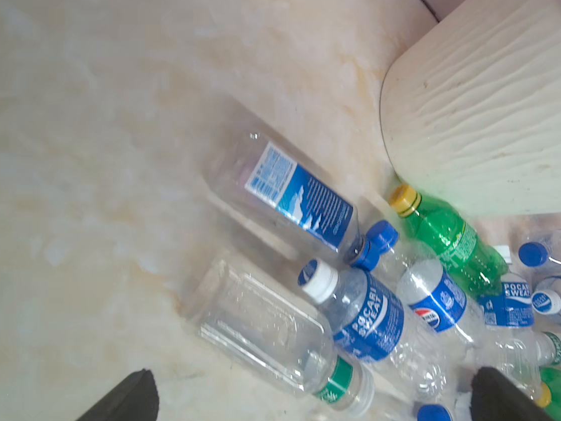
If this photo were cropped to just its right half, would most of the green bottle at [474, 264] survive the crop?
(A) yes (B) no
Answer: (A) yes
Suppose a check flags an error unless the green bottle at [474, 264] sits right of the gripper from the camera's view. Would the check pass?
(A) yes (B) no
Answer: (A) yes
